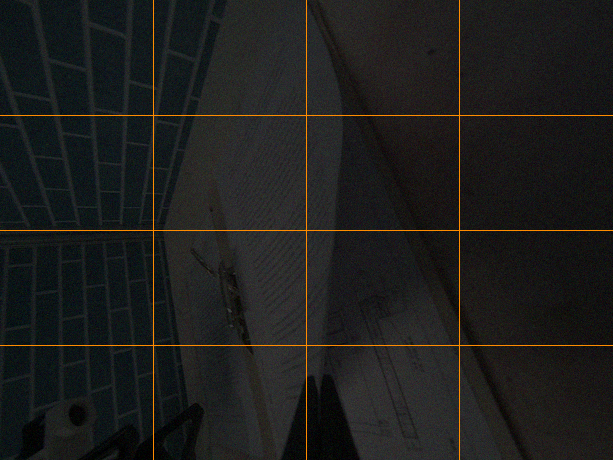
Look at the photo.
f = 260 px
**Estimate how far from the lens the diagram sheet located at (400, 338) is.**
14 cm

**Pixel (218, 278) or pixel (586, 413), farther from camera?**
Pixel (218, 278)

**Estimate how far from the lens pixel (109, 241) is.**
68 cm

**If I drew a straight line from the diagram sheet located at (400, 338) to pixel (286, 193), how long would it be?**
13 cm

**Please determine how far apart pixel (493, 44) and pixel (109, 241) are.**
82 cm

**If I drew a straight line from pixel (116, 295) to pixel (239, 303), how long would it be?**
52 cm

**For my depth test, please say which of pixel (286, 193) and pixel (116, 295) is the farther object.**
Pixel (116, 295)

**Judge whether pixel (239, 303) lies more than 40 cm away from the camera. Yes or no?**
No

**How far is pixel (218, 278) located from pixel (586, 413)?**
36 cm

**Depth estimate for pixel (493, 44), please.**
10 cm

